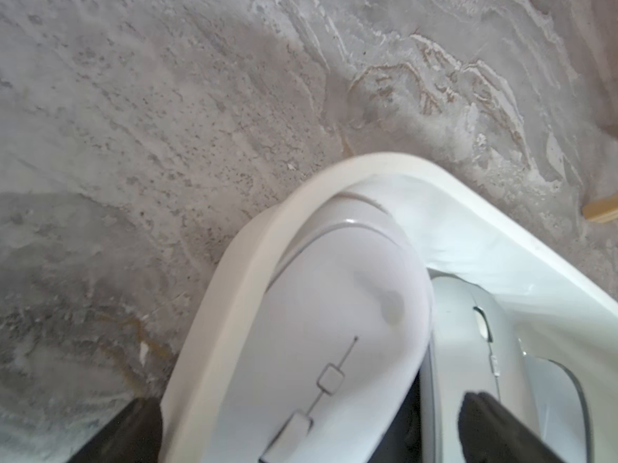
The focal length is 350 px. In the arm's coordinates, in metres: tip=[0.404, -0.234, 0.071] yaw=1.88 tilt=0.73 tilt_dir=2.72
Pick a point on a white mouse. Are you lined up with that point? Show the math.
White mouse: pixel (332, 353)
Where the gripper would land, going straight down: (311, 406)
Gap right in the image ≈ 0.004 m
Gap up in the image ≈ 0.013 m
Image right, in the arm's axes = (cos(yaw), sin(yaw)) = (cos(1.88), sin(1.88)) = (-0.304, 0.953)
Image up, in the arm's axes = (-sin(yaw), cos(yaw)) = (-0.953, -0.304)
Move = gap right × image right + gap up × image up = 0.004 × (-0.304, 0.953) + 0.013 × (-0.953, -0.304) = (-0.014, 0.000) m
Goal = tip + move = (0.404, -0.234) + (-0.014, 0.000) = (0.390, -0.234) m
Distance to move = √((-0.014)² + 0.000²) = 0.014 m
Lined up (within 0.02 m)? 0.014 < 0.02, so yes
